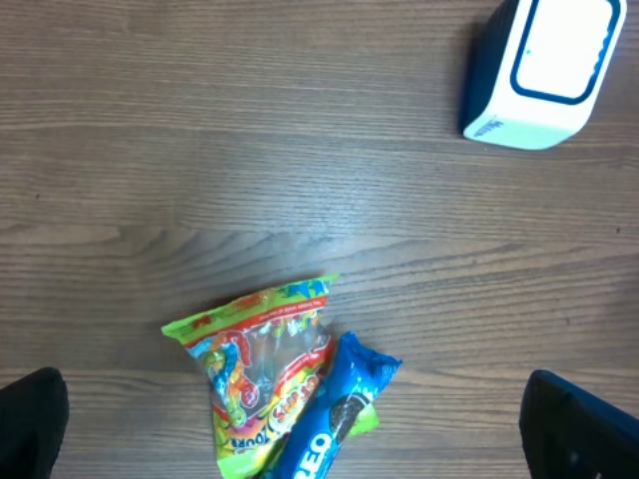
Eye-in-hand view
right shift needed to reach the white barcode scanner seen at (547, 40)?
yes
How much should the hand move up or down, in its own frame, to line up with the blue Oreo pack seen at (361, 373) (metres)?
down by 0.170 metres
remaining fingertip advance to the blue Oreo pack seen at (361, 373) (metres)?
0.189 metres
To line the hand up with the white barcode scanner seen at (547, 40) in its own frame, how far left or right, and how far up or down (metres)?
right by 0.205 metres and up by 0.066 metres
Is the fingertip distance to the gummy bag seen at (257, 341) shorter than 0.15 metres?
no
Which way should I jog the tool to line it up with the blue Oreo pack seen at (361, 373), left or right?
right
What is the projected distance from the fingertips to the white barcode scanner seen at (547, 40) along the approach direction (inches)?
12.0 inches
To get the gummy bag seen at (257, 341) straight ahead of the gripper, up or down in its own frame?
down
